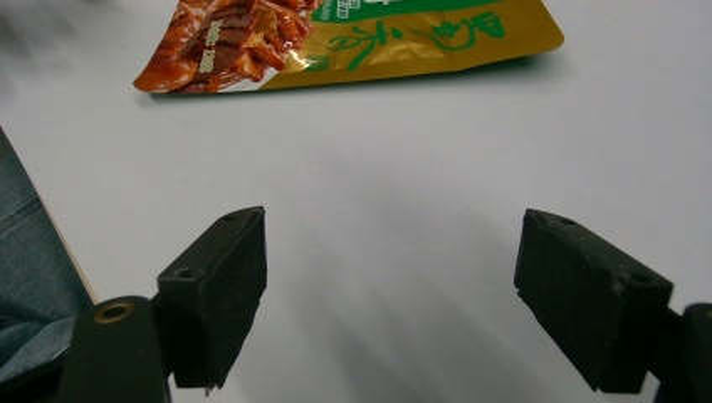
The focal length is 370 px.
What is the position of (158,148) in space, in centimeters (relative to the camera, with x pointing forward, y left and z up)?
(18.8, 10.2, 2.7)

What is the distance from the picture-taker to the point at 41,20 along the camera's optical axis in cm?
27.9

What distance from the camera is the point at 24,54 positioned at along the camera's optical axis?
0.25 meters

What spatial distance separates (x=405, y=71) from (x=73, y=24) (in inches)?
10.13

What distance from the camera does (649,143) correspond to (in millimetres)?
158

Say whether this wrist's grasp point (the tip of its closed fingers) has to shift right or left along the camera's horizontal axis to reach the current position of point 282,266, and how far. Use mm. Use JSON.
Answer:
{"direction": "left", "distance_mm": 37}

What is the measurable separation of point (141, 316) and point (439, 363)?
3.61 inches

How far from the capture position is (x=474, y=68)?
19.8 cm

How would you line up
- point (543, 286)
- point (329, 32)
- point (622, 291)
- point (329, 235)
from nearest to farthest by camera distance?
1. point (622, 291)
2. point (543, 286)
3. point (329, 235)
4. point (329, 32)

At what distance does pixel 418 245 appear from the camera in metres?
0.14

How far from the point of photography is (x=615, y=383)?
6.8 centimetres

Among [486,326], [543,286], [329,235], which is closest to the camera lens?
[543,286]

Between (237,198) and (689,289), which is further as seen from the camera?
(237,198)

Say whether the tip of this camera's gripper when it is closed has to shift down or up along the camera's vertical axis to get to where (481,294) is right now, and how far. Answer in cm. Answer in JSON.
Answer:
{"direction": "down", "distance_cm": 2.7}

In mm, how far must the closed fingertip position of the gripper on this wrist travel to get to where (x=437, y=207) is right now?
46

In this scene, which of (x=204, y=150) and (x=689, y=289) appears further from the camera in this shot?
(x=204, y=150)

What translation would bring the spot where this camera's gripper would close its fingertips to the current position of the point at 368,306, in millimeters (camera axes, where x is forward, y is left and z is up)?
(19, 4, -31)

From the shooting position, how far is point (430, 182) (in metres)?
0.16

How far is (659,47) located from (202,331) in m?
0.25

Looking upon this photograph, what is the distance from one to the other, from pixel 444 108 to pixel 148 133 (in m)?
0.16

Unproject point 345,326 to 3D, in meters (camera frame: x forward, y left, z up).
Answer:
(0.128, 0.004, -0.044)

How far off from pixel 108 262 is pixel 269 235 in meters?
0.07

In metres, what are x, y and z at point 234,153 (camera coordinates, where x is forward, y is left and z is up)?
(0.180, 0.060, 0.023)

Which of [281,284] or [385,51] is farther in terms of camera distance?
[385,51]

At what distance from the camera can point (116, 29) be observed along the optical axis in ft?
0.86

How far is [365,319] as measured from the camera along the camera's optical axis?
0.13 metres
